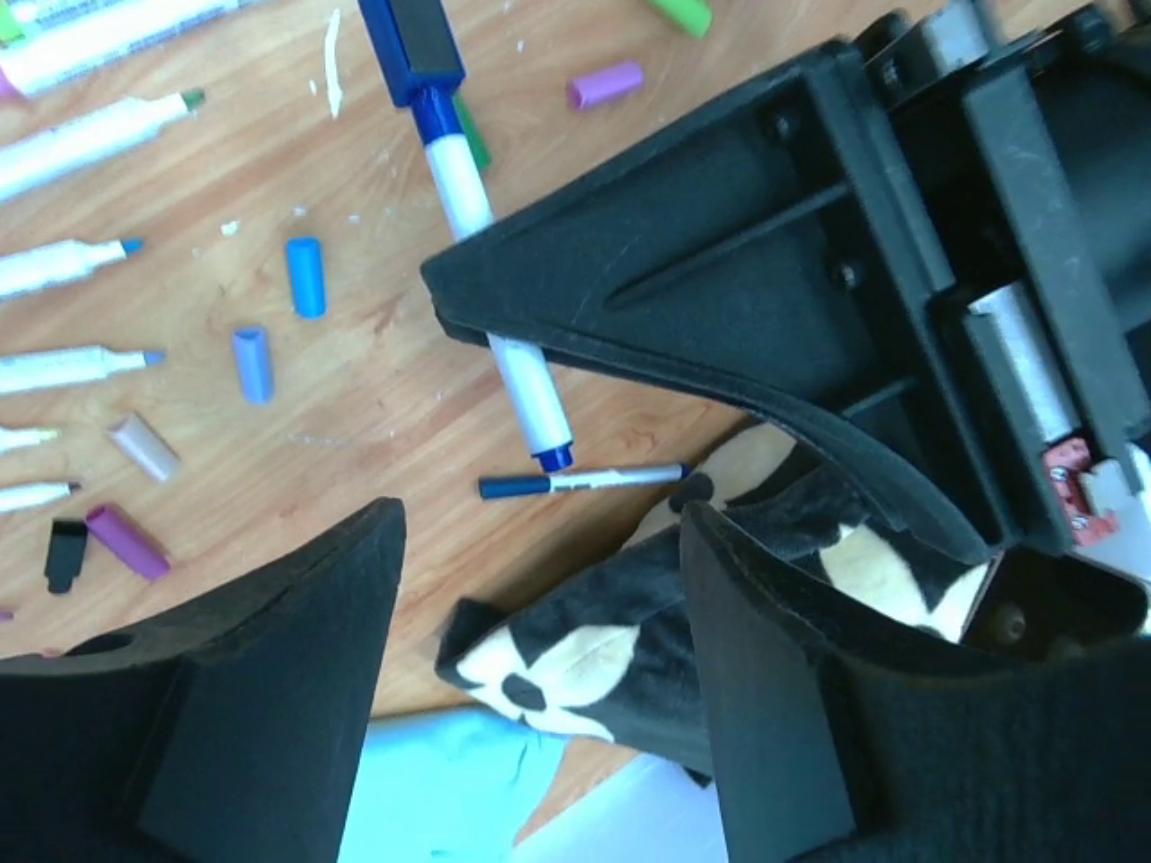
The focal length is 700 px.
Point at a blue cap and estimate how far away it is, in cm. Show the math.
Location: (306, 252)
Endpoints: (301, 239), (311, 317)
Apparent span = √((311 - 301)² + (317 - 239)²) = 79 px
Actual span ≈ 3.2 cm
Distance from the camera = focal length × actual span / apparent span = 700 × 3.2 / 79 = 28.4 cm
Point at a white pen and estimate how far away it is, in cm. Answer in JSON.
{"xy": [105, 133], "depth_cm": 22.7}
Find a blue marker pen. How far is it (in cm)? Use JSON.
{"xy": [409, 31], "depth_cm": 13.3}
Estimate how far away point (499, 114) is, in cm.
28.7
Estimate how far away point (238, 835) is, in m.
0.079
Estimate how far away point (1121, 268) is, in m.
0.124
